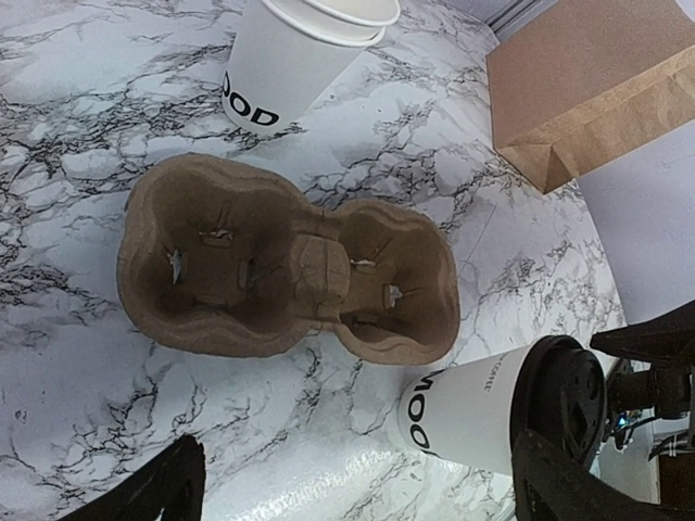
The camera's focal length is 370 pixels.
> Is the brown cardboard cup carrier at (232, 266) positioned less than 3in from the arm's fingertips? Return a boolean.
False
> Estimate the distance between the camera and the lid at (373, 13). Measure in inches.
6.5in.
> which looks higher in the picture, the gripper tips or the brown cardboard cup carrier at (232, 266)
The brown cardboard cup carrier at (232, 266).
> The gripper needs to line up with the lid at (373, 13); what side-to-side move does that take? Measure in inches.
Right by 0.3in.
